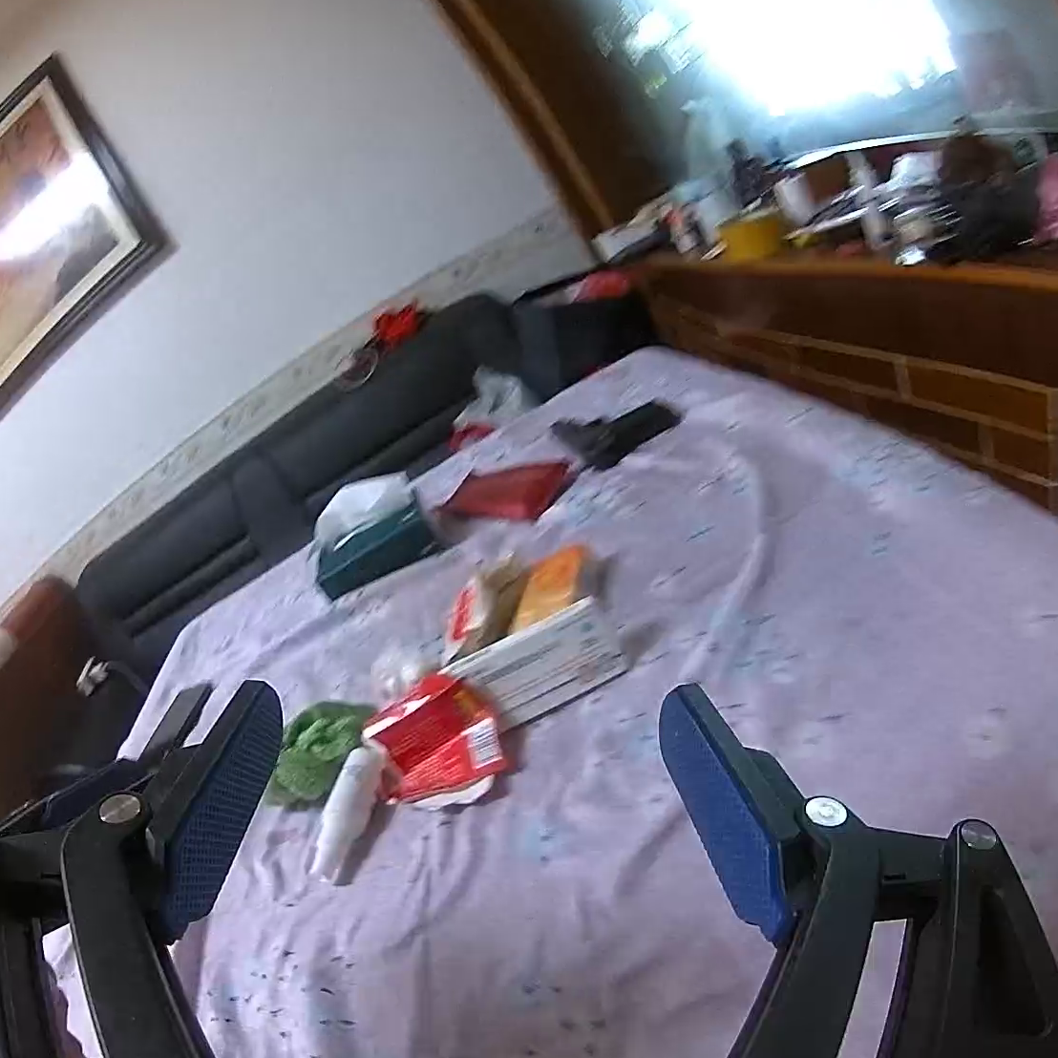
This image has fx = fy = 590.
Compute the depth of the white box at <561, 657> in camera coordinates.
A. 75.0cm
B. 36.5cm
B
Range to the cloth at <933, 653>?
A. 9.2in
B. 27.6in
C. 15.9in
A
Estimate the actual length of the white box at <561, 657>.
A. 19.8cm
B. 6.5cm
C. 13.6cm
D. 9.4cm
D
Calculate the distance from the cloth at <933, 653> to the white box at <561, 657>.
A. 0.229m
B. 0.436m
A
